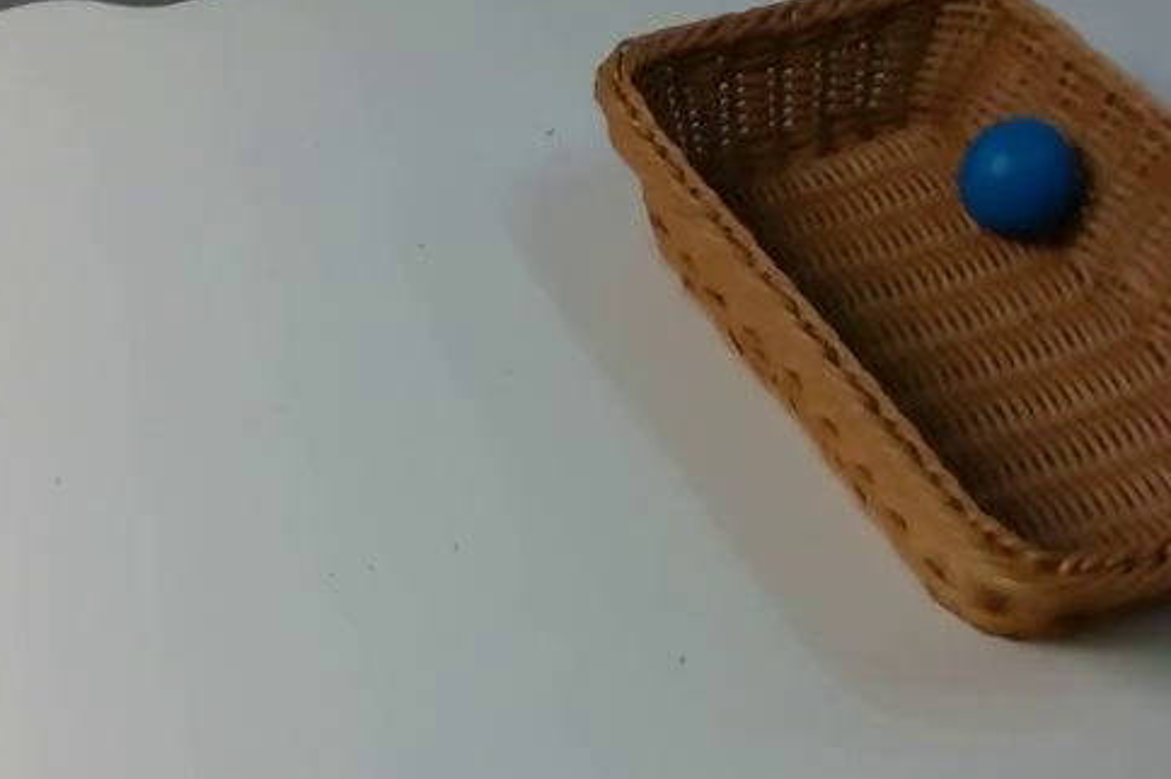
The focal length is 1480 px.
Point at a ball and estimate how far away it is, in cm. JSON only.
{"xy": [1022, 175], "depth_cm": 59.2}
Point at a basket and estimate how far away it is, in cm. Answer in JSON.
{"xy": [782, 361], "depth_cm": 53.8}
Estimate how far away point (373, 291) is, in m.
0.607
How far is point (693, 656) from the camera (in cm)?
49.1
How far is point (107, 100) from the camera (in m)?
0.690
